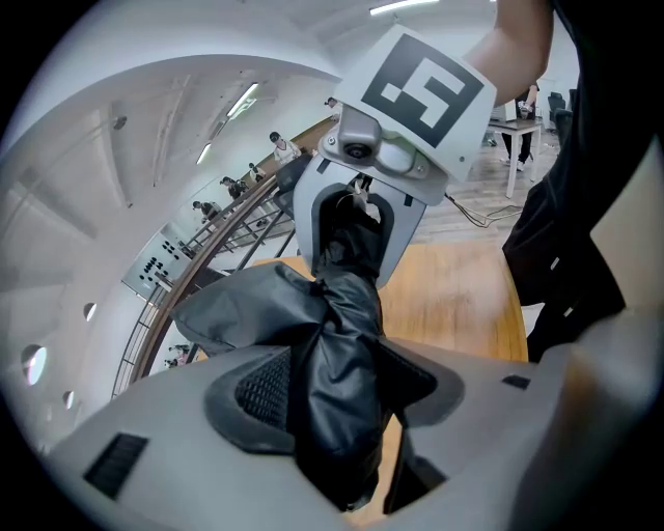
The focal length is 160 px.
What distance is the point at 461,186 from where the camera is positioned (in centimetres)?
146.8

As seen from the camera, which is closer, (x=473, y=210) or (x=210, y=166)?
(x=473, y=210)

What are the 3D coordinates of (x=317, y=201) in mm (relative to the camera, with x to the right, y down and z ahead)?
(-11, -49, 120)

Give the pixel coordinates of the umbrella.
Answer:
[338,341]

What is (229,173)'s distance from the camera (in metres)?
4.267

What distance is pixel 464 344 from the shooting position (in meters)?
0.207

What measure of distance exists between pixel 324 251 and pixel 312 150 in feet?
16.869

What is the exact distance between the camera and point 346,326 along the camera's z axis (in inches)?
4.14

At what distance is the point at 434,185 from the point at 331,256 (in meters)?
0.100

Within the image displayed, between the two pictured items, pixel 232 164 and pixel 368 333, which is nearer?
pixel 368 333

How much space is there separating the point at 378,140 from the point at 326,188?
0.169 ft

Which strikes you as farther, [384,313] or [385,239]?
[384,313]

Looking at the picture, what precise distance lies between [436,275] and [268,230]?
101.2 centimetres

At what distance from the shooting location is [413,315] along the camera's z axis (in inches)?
11.40

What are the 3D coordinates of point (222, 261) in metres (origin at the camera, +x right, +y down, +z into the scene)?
(-2.799, -0.038, 3.532)

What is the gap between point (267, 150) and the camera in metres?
3.906

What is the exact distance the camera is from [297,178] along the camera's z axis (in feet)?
3.247

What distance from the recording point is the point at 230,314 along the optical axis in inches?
3.78
